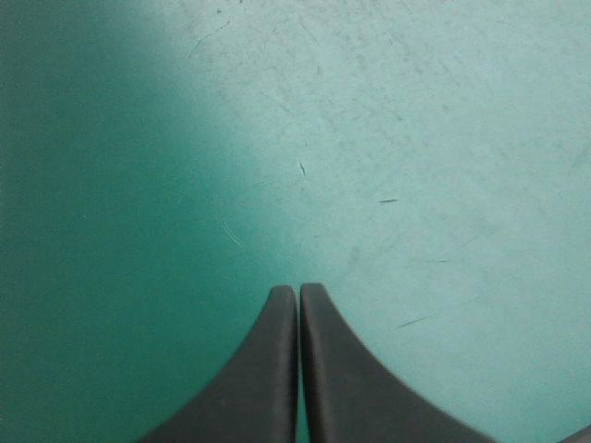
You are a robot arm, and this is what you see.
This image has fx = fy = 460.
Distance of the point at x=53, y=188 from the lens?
Approximately 28.0 cm
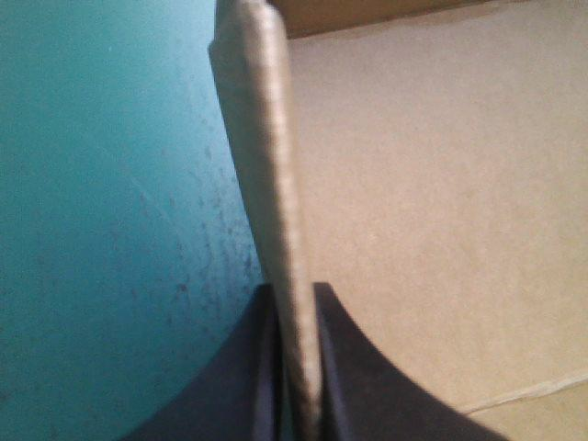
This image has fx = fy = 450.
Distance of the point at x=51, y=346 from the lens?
Approximately 25.2 cm
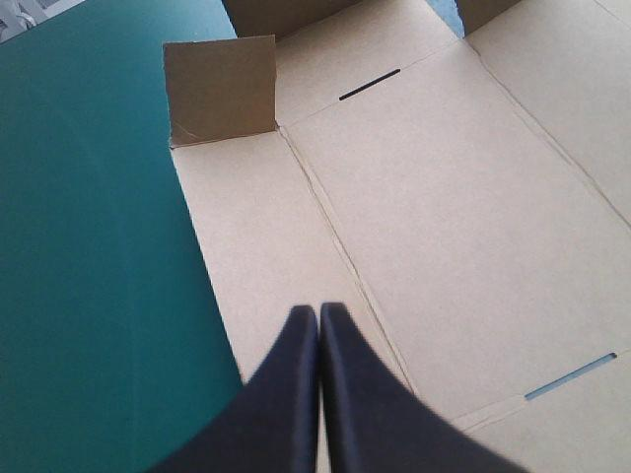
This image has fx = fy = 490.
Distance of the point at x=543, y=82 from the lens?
Approximately 39.1 cm
